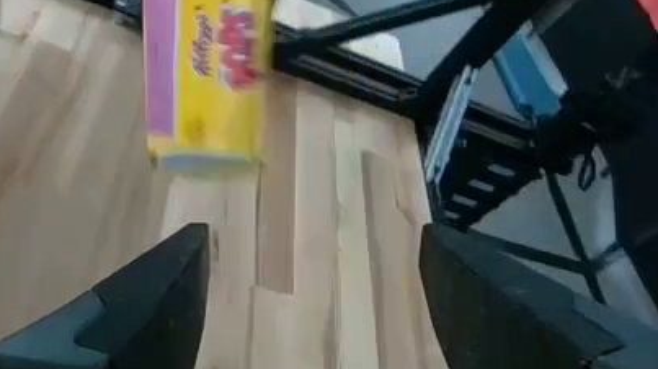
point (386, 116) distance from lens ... 74.5 centimeters.
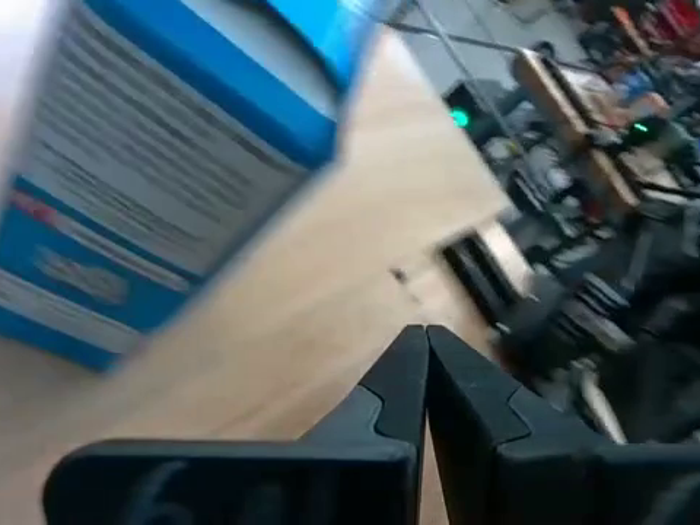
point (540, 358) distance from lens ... 54.1 centimeters.
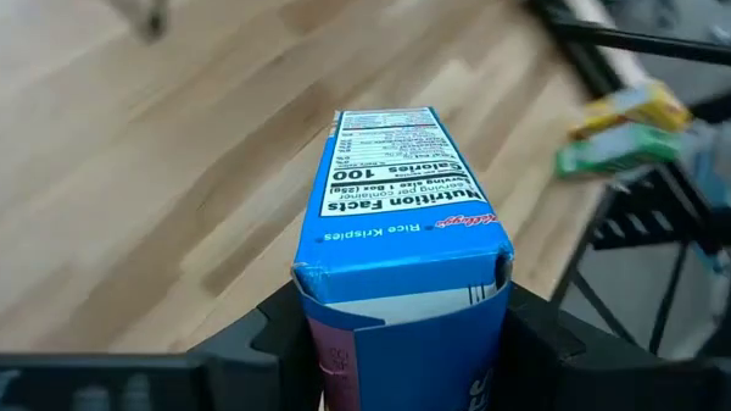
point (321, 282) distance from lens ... 6.7 centimeters.
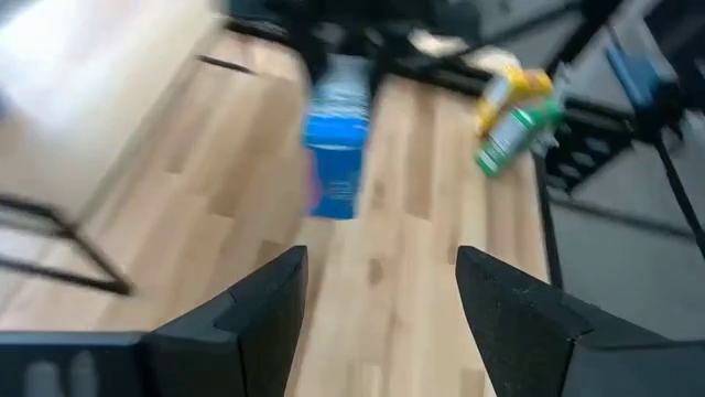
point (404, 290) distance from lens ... 46.6 centimeters.
